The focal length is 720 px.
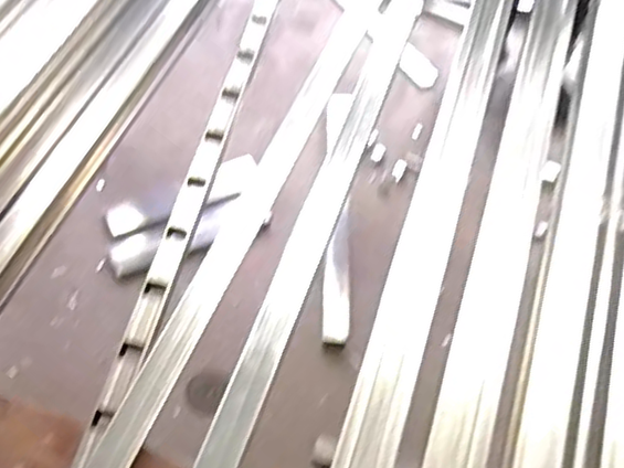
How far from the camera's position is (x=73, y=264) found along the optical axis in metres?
1.919

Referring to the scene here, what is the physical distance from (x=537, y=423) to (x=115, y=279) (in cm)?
133.1

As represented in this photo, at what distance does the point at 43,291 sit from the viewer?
5.933 ft

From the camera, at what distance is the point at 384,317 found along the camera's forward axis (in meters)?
1.005

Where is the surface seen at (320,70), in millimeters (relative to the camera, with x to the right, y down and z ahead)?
(11, -306, 1418)

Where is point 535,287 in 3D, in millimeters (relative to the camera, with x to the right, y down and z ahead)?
(312, 80, 1081)

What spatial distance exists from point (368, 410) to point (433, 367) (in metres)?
0.112

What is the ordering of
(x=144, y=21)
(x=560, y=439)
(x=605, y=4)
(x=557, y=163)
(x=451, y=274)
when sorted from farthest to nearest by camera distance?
(x=605, y=4)
(x=144, y=21)
(x=557, y=163)
(x=451, y=274)
(x=560, y=439)

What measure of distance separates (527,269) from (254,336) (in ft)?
1.368

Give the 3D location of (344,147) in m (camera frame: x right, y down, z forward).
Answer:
(0.049, -0.140, 1.229)

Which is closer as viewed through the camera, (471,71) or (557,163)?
(557,163)

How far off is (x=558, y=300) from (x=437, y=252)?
0.578 ft

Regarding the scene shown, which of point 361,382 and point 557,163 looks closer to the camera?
point 361,382

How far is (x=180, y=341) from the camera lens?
96.8 cm

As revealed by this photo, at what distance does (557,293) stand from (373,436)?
1.176ft

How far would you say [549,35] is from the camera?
1.517 m

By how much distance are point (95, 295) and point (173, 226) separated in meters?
0.909

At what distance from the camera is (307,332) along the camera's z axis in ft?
6.115

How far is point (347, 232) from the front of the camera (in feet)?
6.931

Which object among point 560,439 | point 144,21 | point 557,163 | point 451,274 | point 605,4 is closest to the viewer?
point 560,439

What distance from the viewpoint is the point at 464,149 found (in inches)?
49.15

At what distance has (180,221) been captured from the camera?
1121mm

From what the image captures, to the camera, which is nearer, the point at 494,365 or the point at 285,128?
the point at 494,365
